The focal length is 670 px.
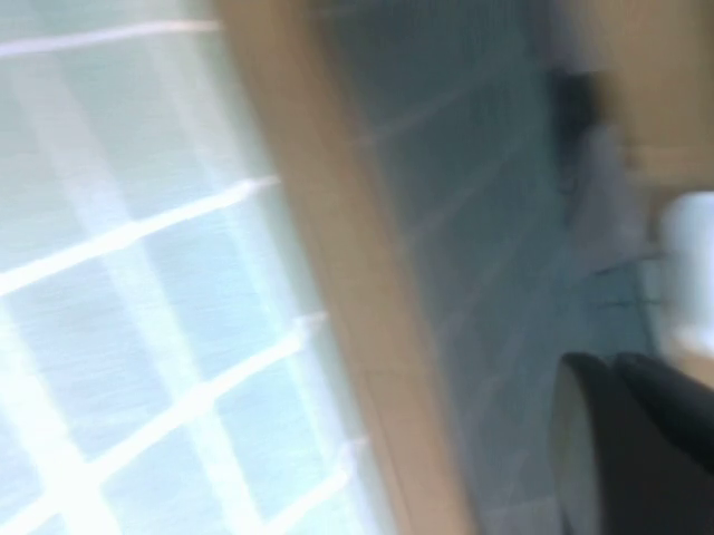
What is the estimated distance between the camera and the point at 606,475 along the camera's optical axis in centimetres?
7.7

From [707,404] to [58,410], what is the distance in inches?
5.18

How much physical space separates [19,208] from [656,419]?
0.448 feet

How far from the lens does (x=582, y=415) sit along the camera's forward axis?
9.8cm

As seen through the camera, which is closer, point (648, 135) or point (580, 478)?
point (580, 478)

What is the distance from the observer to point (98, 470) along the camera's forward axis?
0.16m

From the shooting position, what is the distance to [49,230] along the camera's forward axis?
6.26 inches

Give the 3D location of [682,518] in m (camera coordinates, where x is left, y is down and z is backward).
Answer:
(-0.032, 0.024, -0.066)

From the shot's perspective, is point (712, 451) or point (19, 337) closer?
point (712, 451)

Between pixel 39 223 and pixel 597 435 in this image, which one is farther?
pixel 39 223

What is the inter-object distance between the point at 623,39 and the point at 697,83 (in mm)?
19

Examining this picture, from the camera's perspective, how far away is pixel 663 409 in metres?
0.09

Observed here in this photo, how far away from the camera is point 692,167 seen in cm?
15.9

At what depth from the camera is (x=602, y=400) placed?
95 millimetres

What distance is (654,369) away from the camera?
0.350 feet

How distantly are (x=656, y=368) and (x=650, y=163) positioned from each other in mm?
74

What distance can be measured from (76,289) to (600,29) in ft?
0.45

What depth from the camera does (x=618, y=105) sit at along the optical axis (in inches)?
6.40

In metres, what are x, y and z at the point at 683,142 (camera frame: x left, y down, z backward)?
(-0.078, -0.031, -0.158)

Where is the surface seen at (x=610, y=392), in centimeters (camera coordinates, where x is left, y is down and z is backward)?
(-3.7, 1.7, -9.7)
